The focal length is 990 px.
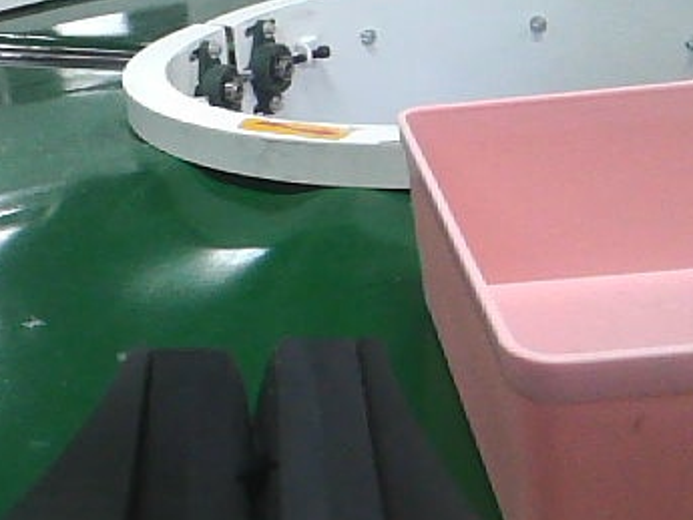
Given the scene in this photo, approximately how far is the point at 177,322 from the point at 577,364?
27.6cm

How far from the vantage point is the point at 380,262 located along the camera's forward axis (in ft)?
1.836

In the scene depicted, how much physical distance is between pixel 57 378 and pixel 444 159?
21.6 centimetres

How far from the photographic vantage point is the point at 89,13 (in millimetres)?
1315

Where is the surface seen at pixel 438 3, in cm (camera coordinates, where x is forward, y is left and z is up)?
(116.0, -11.0, 30.3)

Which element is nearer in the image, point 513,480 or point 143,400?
point 143,400

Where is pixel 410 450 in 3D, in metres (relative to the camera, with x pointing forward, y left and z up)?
(0.103, -0.006, -0.019)

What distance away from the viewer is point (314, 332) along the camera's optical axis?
496 mm

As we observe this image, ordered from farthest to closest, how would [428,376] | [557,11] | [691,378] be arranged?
[557,11] > [428,376] > [691,378]

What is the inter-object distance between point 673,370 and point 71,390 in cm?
28.1

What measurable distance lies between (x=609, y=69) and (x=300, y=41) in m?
0.337

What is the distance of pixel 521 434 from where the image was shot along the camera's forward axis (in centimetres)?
30.1

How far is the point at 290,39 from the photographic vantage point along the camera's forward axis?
1.094 m

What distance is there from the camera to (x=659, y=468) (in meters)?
0.300

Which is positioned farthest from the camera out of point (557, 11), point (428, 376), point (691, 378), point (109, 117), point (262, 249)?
point (557, 11)

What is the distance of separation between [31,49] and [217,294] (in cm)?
72.9

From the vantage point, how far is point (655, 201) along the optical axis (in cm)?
51.4

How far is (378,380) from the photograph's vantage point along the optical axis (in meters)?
0.112

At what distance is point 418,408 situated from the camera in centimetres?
43.4

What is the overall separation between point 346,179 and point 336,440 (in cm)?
55.1

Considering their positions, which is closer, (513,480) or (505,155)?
(513,480)

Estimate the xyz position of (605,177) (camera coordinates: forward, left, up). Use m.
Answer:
(0.507, -0.128, 0.042)

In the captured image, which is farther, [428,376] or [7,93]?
[7,93]
